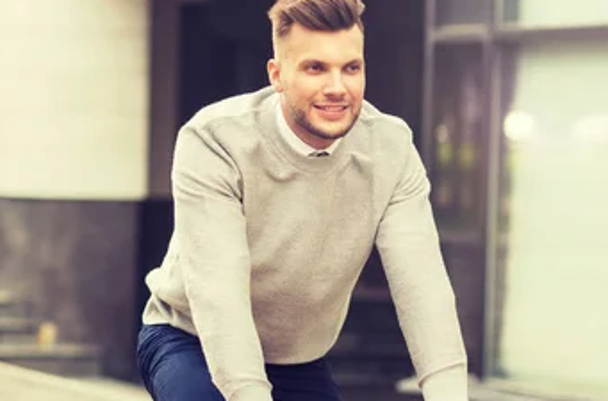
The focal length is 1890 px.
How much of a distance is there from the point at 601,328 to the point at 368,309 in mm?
5893

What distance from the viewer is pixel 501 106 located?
9.90 m

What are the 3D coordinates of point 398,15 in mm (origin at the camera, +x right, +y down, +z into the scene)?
(825, -1618, 16474)

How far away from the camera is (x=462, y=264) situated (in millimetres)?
10184

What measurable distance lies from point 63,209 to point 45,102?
2.74 ft

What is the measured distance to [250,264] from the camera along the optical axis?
3832mm

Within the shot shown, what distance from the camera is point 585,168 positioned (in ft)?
31.3

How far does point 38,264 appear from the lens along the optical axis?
14846 mm

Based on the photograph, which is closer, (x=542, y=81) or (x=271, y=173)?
(x=271, y=173)

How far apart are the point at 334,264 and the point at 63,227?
10903 millimetres

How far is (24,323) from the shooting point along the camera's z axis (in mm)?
14781

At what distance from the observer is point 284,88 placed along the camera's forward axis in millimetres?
3720

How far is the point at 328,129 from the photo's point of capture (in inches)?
144

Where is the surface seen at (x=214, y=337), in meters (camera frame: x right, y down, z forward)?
(-0.17, 0.26, 3.64)

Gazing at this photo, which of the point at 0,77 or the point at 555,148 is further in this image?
the point at 0,77

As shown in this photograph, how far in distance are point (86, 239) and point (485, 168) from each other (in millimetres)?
5358

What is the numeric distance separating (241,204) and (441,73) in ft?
21.3

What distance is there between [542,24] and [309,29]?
6195 mm

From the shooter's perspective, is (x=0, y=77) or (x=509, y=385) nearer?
(x=509, y=385)

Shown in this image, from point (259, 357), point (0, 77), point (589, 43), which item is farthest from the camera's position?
point (0, 77)

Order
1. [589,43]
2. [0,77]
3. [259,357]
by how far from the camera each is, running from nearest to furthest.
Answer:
1. [259,357]
2. [589,43]
3. [0,77]

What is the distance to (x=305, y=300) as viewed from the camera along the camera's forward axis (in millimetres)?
3966

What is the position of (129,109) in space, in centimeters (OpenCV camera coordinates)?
(-135, -70, 1466)
